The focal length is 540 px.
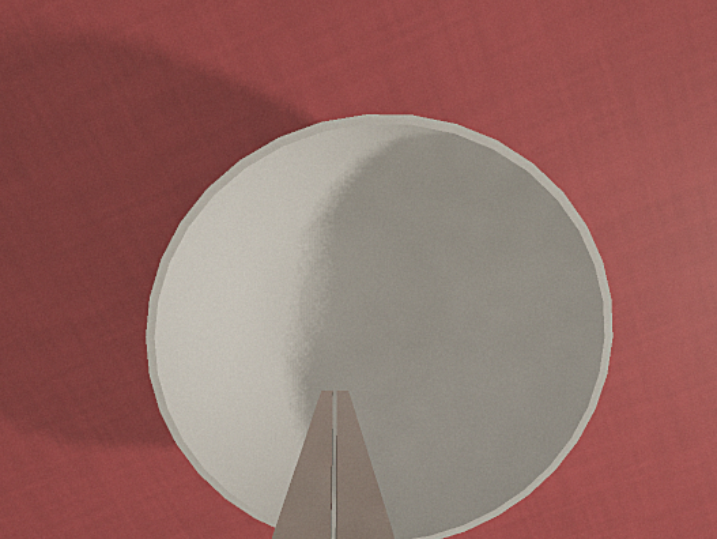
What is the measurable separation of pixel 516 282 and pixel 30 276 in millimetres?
214

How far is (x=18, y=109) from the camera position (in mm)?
222

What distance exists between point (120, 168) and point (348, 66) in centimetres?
10.6

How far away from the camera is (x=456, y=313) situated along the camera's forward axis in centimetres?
24.9

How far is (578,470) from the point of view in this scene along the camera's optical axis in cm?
27.9

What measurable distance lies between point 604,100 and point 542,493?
0.641 feet

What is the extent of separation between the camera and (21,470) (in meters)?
0.266

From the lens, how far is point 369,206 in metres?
0.232

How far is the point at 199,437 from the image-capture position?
211 millimetres

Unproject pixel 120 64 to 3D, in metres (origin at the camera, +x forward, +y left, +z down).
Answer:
(0.219, 0.097, -0.083)

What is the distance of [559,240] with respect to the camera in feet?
0.667

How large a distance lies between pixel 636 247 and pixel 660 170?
3.5cm

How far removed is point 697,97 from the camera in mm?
232

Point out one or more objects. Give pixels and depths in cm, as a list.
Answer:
- bowl (384,313): 24.8 cm

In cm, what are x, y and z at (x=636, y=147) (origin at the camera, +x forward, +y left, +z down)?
(23.7, -12.1, -5.3)
